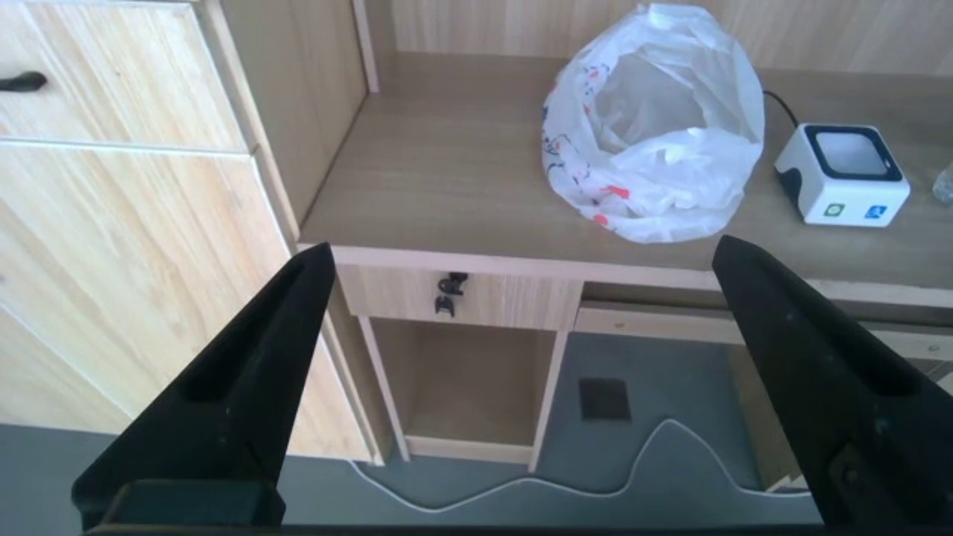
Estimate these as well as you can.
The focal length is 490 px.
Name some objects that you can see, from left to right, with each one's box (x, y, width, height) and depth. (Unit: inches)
- wooden cabinet: [0, 1, 249, 149]; 16.1 in
- wooden cabinet: [360, 317, 207, 153]; 41.5 in
- white plastic bag: [544, 4, 220, 239]; 26.2 in

